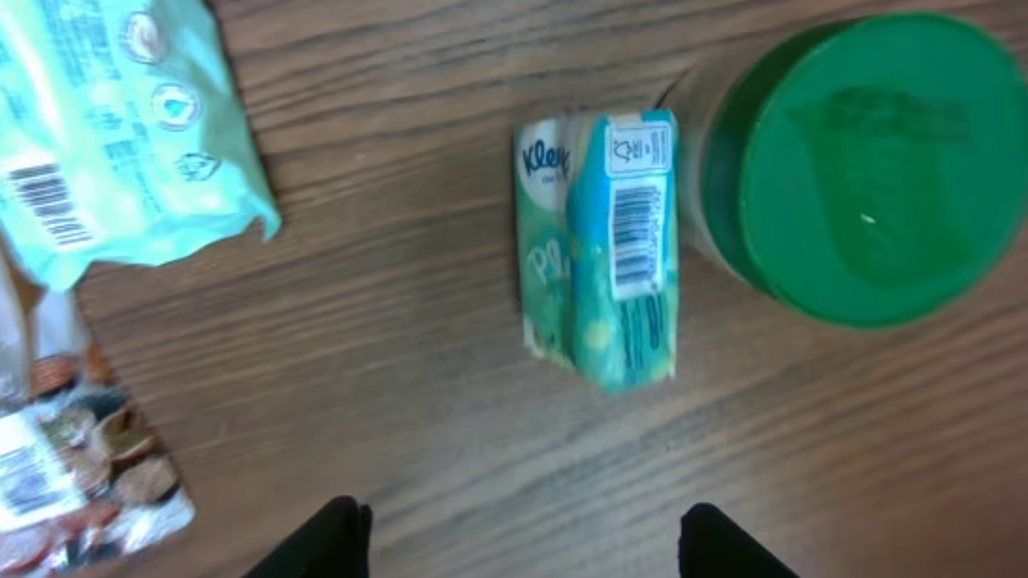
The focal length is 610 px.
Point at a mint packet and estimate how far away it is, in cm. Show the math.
Pixel: (594, 160)
Endpoints: (595, 116), (598, 383)
Span in the image = √((598 - 595)² + (383 - 116)²) = 267 px
Actual span ≈ 7.1 cm
Distance = focal length × actual span / span in the image = 610 × 7.1 / 267 = 16.2 cm
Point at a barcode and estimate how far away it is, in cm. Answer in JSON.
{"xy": [38, 181], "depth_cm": 17.0}
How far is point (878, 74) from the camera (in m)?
0.120
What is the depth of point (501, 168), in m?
0.202
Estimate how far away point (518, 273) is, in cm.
21.3
